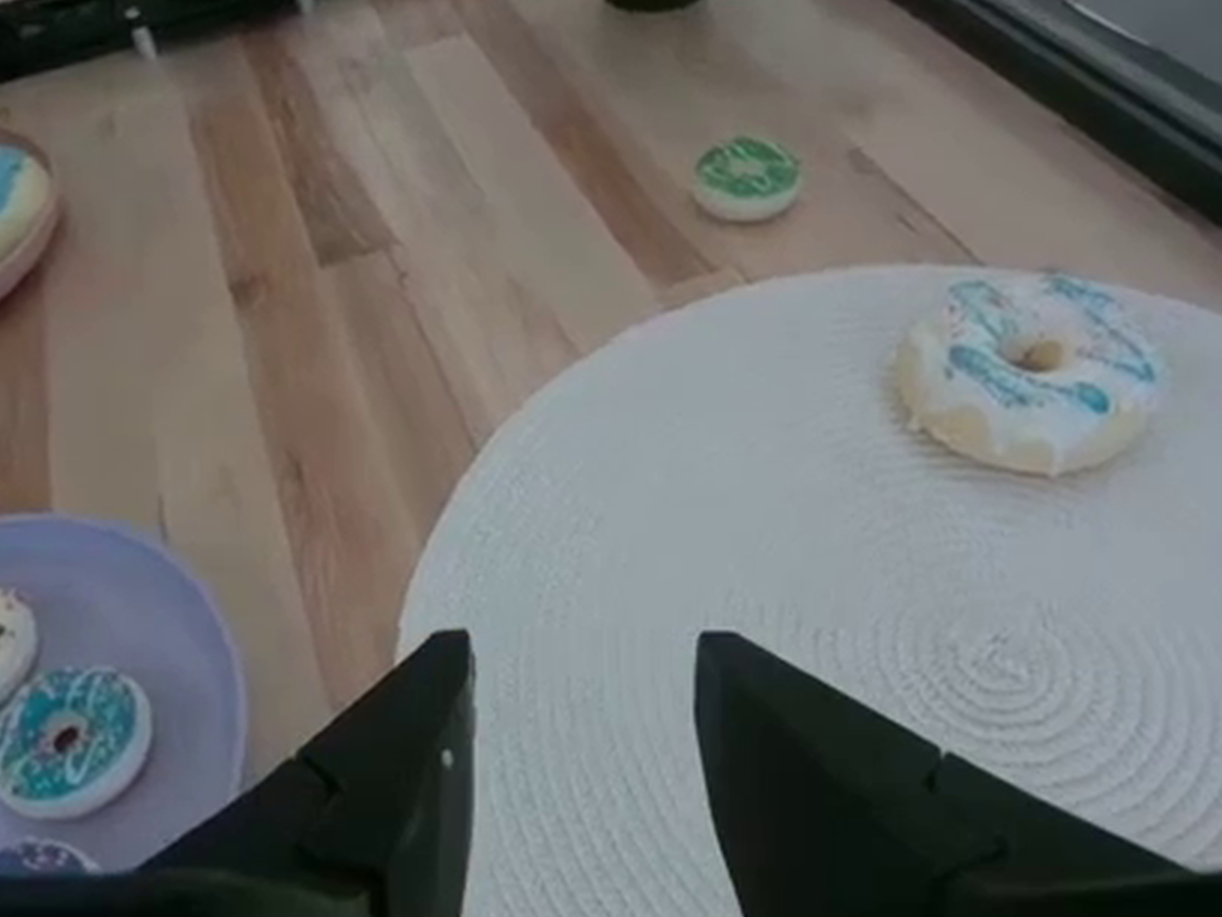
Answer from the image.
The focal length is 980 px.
Question: To push the cream donut at pixel column 1032, row 377 closer to the tiny green donut at pixel column 745, row 168, which way in the camera image should the gripper shove it, right or left?
Answer: left

Question: If the cream donut at pixel column 1032, row 377 and the tiny green donut at pixel column 745, row 168 were both pushed leftward across the camera's view, which of the tiny green donut at pixel column 745, row 168 or the cream donut at pixel column 1032, row 377 would be in the lead?
Answer: the tiny green donut

Question: If a scanner read this picture from top to bottom, which of the cream donut at pixel column 1032, row 377 or the tiny green donut at pixel column 745, row 168 would get scanned last?
Answer: the cream donut

